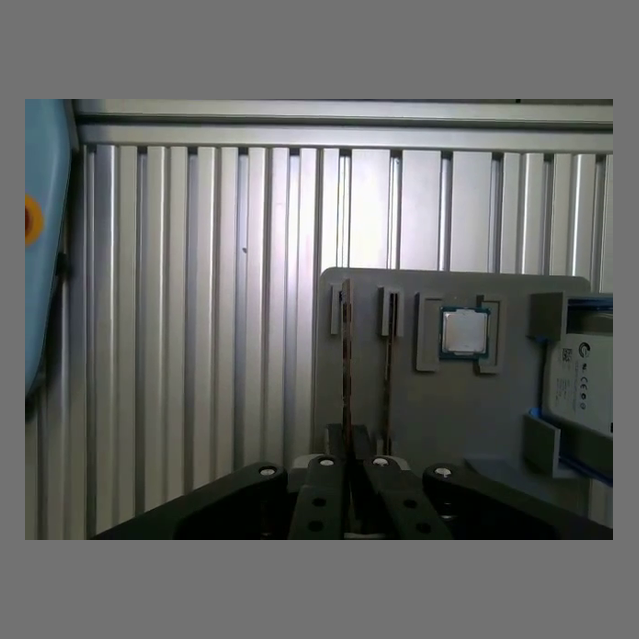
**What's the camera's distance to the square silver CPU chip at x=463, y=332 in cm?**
It's roughly 26.4 cm from the lens.

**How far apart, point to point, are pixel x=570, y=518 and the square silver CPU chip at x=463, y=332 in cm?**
Around 19.2 cm, point to point.

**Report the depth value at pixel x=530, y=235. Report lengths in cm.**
27.8 cm, roughly.

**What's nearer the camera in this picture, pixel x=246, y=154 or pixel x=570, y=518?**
Pixel x=570, y=518, I think.

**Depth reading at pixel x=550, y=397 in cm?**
It's roughly 26.2 cm from the lens.

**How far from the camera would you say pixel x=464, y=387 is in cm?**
The camera is 27.7 cm from pixel x=464, y=387.

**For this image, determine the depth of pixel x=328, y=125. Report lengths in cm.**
Approximately 28.3 cm.

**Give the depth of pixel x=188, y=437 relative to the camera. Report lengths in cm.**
About 28.8 cm.

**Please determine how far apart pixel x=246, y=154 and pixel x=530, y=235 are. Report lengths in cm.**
Somewhere around 22.9 cm.

